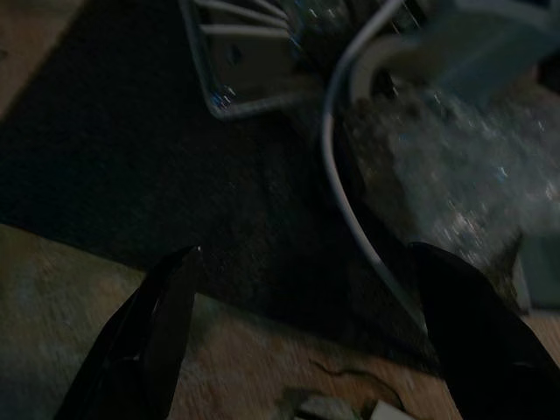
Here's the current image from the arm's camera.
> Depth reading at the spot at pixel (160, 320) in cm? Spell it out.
Eight centimetres
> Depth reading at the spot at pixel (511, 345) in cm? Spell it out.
Seven centimetres
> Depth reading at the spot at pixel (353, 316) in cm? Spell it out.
Fifteen centimetres
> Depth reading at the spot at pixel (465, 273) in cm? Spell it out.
Nine centimetres
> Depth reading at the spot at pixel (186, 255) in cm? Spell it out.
Ten centimetres
